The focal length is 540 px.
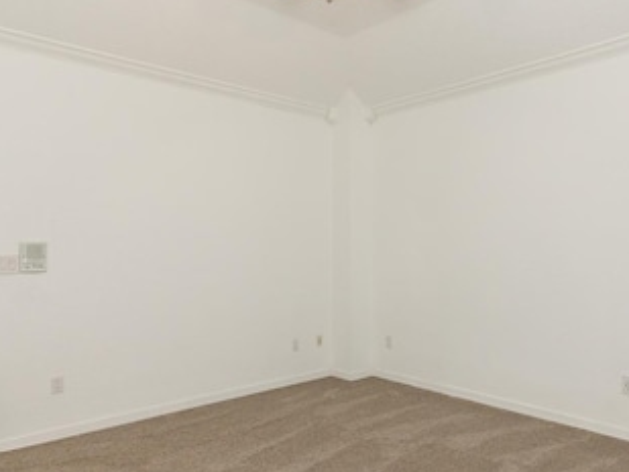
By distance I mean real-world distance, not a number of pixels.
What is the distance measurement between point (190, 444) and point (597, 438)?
288cm

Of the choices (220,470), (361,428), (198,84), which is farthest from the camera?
(198,84)

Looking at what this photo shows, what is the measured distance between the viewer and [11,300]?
12.8ft

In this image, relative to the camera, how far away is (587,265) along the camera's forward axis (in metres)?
3.93

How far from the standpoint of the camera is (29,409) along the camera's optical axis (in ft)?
12.9

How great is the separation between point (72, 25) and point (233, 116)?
152cm

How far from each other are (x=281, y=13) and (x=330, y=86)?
1221mm

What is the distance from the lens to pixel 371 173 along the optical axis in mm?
5758

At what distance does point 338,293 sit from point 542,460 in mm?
2778

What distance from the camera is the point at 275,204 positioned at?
538 cm

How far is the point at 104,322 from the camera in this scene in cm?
430

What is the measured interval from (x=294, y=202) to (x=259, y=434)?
7.76 feet

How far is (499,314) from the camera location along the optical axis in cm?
452

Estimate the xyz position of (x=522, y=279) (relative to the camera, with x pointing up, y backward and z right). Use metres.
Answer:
(-0.37, -4.35, 1.73)

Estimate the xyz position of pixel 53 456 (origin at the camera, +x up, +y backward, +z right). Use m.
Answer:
(-1.46, -3.69, -1.69)

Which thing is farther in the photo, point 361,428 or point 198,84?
point 198,84

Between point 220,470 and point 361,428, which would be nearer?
point 220,470

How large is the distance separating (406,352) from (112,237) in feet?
9.54

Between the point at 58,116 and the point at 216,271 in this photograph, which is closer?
the point at 58,116

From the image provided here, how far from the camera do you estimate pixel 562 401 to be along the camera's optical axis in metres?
4.05

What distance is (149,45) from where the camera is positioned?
14.1 feet

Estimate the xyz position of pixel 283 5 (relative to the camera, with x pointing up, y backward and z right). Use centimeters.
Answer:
(173, -415, -21)

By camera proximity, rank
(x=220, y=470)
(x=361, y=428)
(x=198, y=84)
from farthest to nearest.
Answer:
(x=198, y=84), (x=361, y=428), (x=220, y=470)
